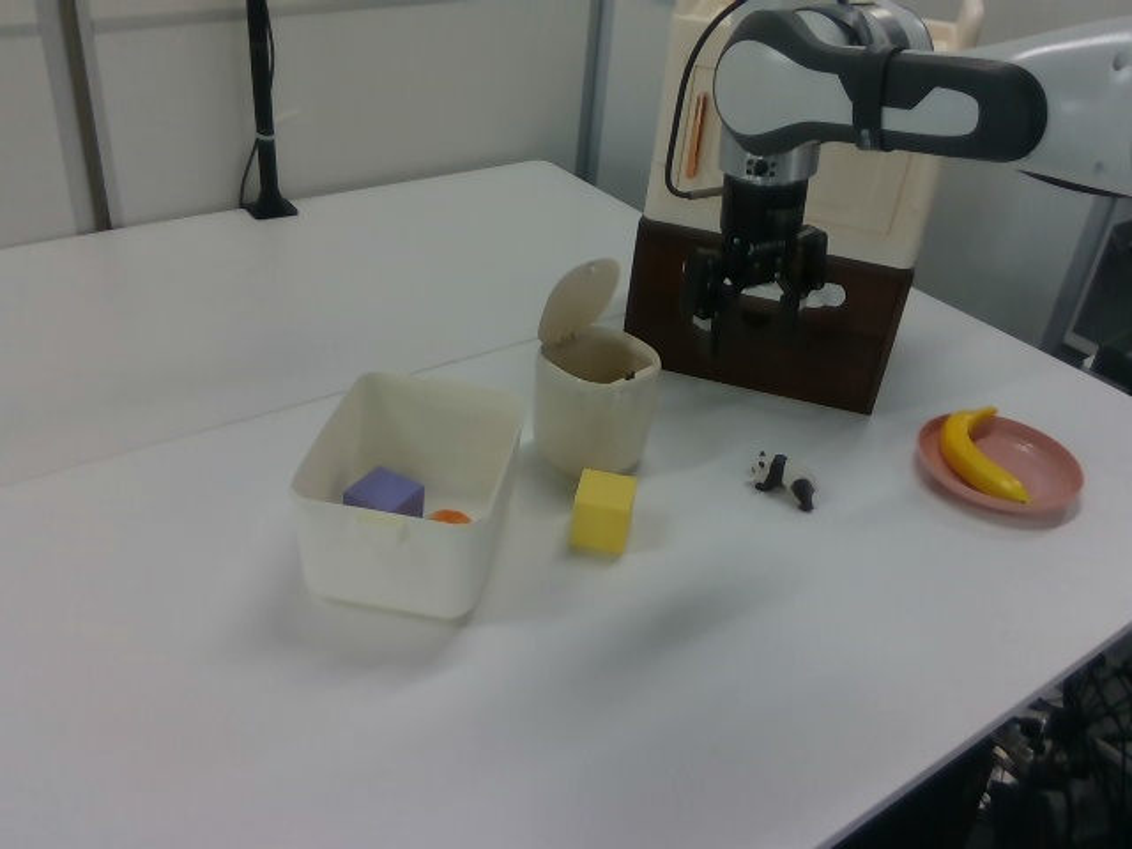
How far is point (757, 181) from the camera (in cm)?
93.4
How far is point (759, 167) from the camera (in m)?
0.904
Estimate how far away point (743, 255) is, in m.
0.975
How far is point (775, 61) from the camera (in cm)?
75.3
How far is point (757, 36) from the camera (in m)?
0.763
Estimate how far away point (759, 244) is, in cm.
97.7
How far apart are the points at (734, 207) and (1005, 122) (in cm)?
31.9
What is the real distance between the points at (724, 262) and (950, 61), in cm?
32.4
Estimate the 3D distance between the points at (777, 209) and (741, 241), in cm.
4.6
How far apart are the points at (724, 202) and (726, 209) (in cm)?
0.7
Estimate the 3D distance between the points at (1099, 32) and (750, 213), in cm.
33.9
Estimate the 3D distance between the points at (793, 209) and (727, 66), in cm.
19.4
